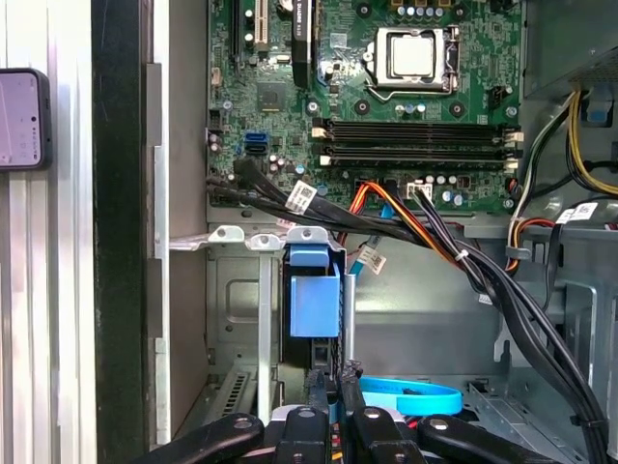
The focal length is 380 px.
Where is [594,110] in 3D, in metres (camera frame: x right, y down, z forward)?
(0.235, -0.104, 0.311)

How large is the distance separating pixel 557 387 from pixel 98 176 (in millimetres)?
241

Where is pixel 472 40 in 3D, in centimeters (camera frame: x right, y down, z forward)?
(12.9, -15.4, 29.7)

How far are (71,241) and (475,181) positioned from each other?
1.099 feet

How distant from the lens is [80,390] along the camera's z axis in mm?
325

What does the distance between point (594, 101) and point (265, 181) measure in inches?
11.07

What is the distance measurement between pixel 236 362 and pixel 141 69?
9.59 inches

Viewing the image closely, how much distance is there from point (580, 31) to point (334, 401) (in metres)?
0.277

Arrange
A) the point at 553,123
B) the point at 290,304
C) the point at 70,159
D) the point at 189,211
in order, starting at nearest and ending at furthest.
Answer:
the point at 290,304 → the point at 189,211 → the point at 553,123 → the point at 70,159

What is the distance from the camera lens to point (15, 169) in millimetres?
304

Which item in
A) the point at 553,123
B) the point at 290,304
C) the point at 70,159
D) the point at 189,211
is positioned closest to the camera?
the point at 290,304

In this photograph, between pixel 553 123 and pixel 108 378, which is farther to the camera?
pixel 553 123

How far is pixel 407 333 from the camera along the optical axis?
32.6cm

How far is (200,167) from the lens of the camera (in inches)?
11.03

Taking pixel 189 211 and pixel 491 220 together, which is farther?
pixel 491 220

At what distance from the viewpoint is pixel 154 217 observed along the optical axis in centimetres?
15.1

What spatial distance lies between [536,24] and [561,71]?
58 millimetres

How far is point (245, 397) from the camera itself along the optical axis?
0.868ft

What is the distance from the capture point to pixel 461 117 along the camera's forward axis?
0.300m

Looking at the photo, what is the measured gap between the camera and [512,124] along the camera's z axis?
29.4 centimetres

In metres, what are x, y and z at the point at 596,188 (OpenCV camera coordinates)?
(0.204, -0.034, 0.269)

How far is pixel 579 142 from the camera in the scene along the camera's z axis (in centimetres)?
31.3
